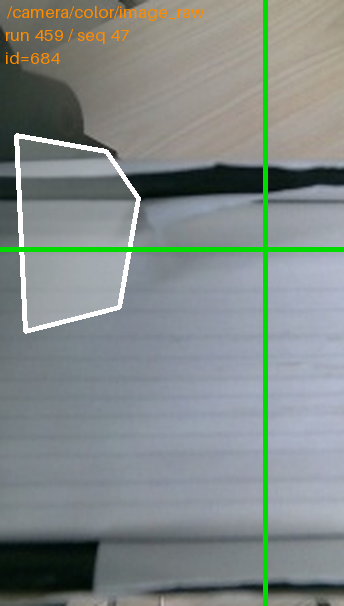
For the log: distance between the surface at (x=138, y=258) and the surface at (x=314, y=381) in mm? 28 mm
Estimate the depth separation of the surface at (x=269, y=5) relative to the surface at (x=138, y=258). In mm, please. 224 mm
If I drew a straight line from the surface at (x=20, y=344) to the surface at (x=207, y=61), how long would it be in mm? 276 mm
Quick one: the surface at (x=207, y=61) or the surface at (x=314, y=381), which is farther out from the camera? the surface at (x=207, y=61)
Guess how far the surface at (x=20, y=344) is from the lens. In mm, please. 62 mm
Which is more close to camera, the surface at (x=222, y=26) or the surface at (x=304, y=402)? the surface at (x=304, y=402)
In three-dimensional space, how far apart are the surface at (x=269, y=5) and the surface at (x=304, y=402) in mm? 306 mm
